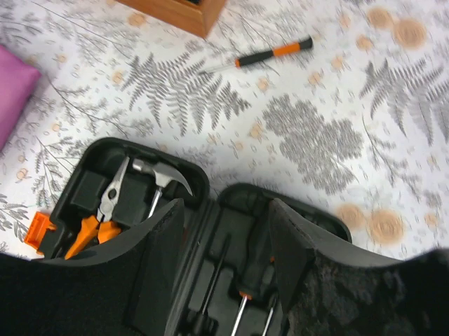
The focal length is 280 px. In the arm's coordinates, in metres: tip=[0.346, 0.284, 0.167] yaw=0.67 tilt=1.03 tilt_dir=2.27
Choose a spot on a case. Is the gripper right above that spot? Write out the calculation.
Case: at (239, 210)
Spot straight below the gripper: (232, 210)
Offset right in the picture ≈ 0.008 m
Offset up in the picture ≈ 0.000 m
Picture right, in the arm's axes = (cos(yaw), sin(yaw)) = (cos(0.67), sin(0.67)) = (0.784, 0.621)
Picture up, in the arm's axes = (-sin(yaw), cos(yaw)) = (-0.621, 0.784)
Move = offset right * picture right + offset up * picture up = 0.008 * (0.784, 0.621) + 0.000 * (-0.621, 0.784) = (0.006, 0.005) m
Target = tip + move = (0.346, 0.284) + (0.006, 0.005) = (0.352, 0.289) m
Length of the move = sqrt(0.006^2 + 0.005^2) = 0.008 m
Lined up (within 0.02 m)? 0.008 < 0.02, so yes
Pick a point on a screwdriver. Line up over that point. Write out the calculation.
Screwdriver: at (243, 61)
Spot straight below the gripper: (232, 210)
Offset right in the picture ≈ 0.013 m
Offset up in the picture ≈ 0.175 m
Picture right, in the arm's axes = (cos(yaw), sin(yaw)) = (cos(0.67), sin(0.67)) = (0.784, 0.621)
Picture up, in the arm's axes = (-sin(yaw), cos(yaw)) = (-0.621, 0.784)
Move = offset right * picture right + offset up * picture up = 0.013 * (0.784, 0.621) + 0.175 * (-0.621, 0.784) = (-0.098, 0.145) m
Target = tip + move = (0.346, 0.284) + (-0.098, 0.145) = (0.248, 0.429) m
Length of the move = sqrt((-0.098)^2 + 0.145^2) = 0.175 m
Lined up already (within 0.02 m)? 0.175 >= 0.02, so no
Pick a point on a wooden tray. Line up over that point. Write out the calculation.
Wooden tray: at (189, 17)
Spot straight below the gripper: (232, 210)
Offset right in the picture ≈ -0.049 m
Offset up in the picture ≈ 0.217 m
Picture right, in the arm's axes = (cos(yaw), sin(yaw)) = (cos(0.67), sin(0.67)) = (0.784, 0.621)
Picture up, in the arm's axes = (-sin(yaw), cos(yaw)) = (-0.621, 0.784)
Move = offset right * picture right + offset up * picture up = -0.049 * (0.784, 0.621) + 0.217 * (-0.621, 0.784) = (-0.173, 0.140) m
Target = tip + move = (0.346, 0.284) + (-0.173, 0.140) = (0.173, 0.424) m
Length of the move = sqrt((-0.173)^2 + 0.140^2) = 0.223 m
Lined up already (within 0.02 m)? 0.223 >= 0.02, so no
